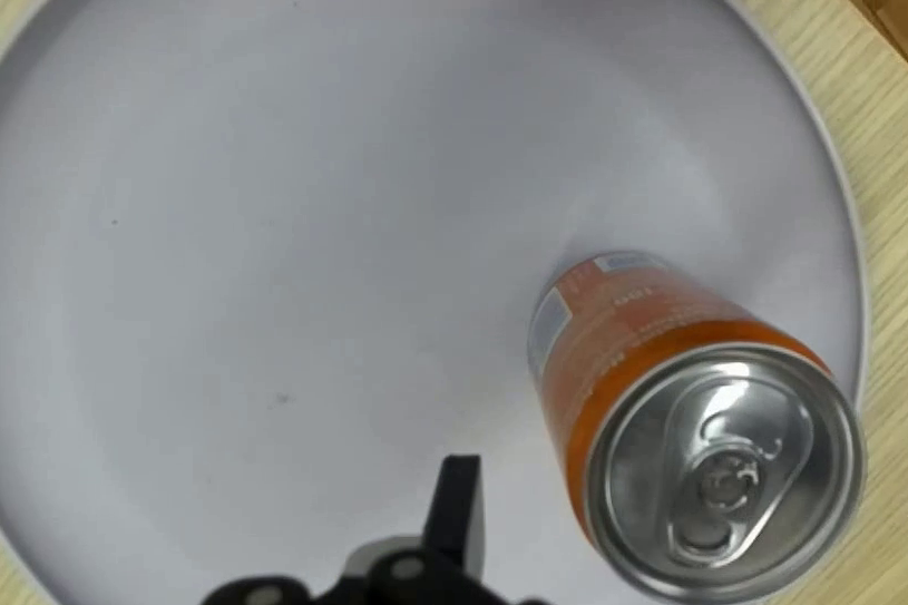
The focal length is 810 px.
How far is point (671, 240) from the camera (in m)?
0.241
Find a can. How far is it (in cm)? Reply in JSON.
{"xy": [596, 335], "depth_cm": 17.2}
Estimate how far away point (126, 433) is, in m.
0.246
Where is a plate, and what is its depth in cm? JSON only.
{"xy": [220, 279], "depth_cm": 23.5}
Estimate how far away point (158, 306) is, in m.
0.235
